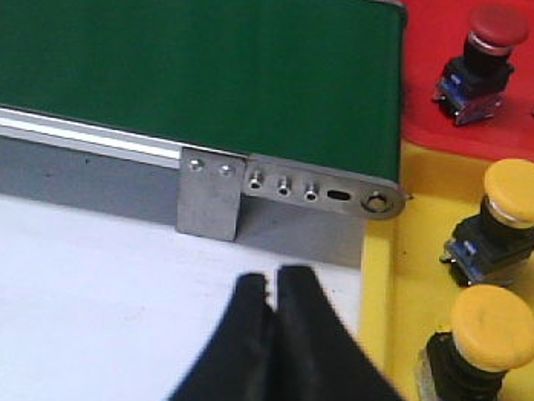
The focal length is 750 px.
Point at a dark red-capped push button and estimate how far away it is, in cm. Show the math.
Position in the image: (496, 25)
Edge pixels: (470, 25), (527, 25)
Size in the image = 527 - 470 = 57 px
Actual size ≈ 3.4 cm
Depth = focal length · actual size / size in the image = 750 · 3.4 / 57 = 44.7 cm
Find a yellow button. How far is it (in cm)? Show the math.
Position in the image: (496, 332)
Edge pixels: (495, 286), (495, 371)
Size in the image = 371 - 286 = 85 px
Actual size ≈ 3.5 cm
Depth = focal length · actual size / size in the image = 750 · 3.5 / 85 = 30.9 cm
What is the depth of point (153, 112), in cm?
38.4
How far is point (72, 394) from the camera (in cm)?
34.8
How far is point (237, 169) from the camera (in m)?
0.375
